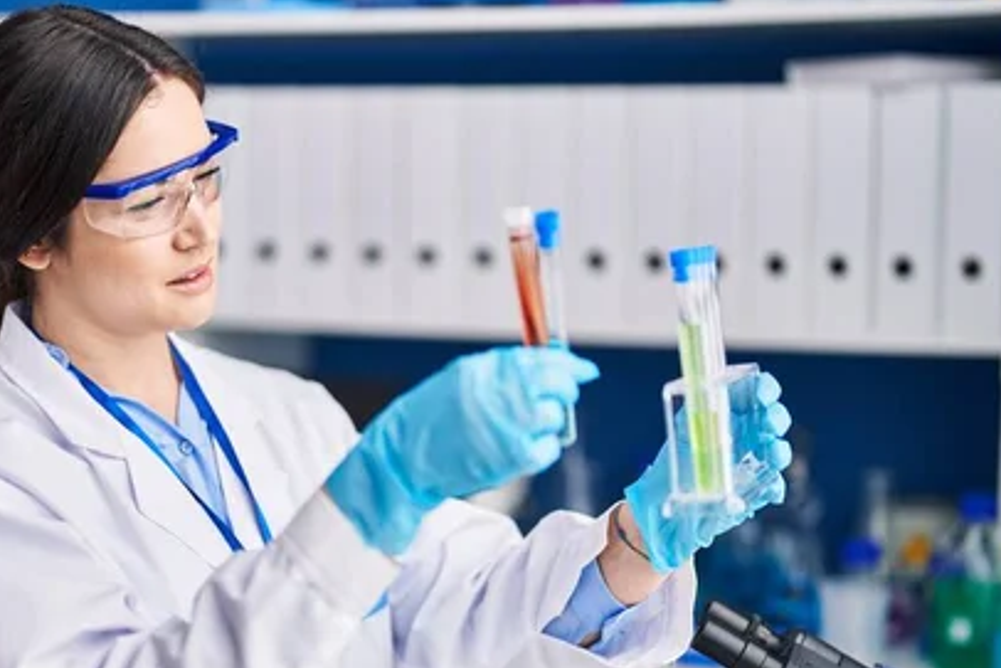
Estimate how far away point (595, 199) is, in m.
2.387
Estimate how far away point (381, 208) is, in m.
2.488
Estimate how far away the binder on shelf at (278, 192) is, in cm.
253.9
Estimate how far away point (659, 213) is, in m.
2.352
